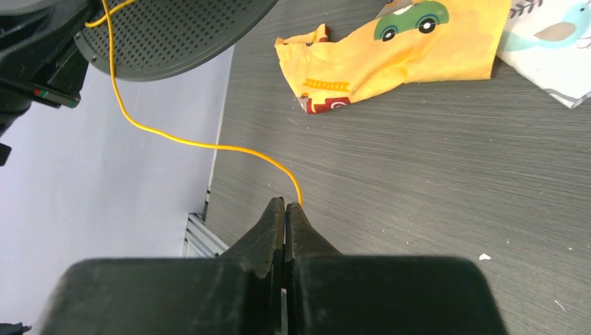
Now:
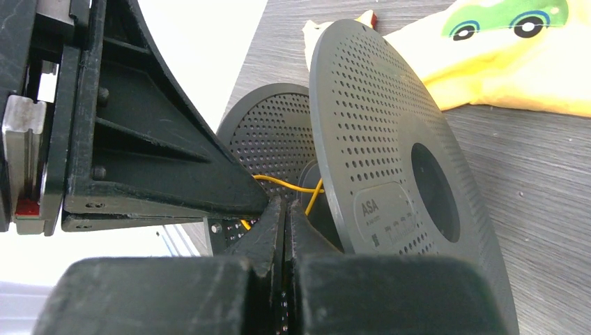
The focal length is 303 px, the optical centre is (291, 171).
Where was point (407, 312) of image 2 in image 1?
on the gripper
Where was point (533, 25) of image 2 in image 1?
[429, 24]
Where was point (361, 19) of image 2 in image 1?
[317, 32]
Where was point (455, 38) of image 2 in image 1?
[383, 39]
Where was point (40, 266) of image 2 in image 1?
hidden
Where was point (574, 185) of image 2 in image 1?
[474, 126]
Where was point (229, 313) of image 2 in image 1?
on the gripper
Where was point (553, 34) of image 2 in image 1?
[442, 28]
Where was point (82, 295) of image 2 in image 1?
on the gripper
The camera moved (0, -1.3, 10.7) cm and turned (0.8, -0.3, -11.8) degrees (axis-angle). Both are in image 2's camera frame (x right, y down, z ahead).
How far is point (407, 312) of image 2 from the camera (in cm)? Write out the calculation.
Same point in image 1: it moves with the camera, so can't triangulate
Depth ~ 3.1 cm
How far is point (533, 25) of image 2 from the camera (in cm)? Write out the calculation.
Same point in image 1: (429, 24)
Lens distortion: small
Without the rotation = (429, 24) rotated by (-0.8, 0.3, 11.8) degrees = (457, 60)
Disparity in x = 457 - 533 = -76 px
Pixels from centre = 457 - 291 = 166 px
Depth = (focal length * move right - pixels from centre * move ahead) / disparity = (303 * 0 - 166 * 10.7) / (-76) = (0 - 1776.2) / (-76) = -1776.2 / (-76) = 23.4 cm
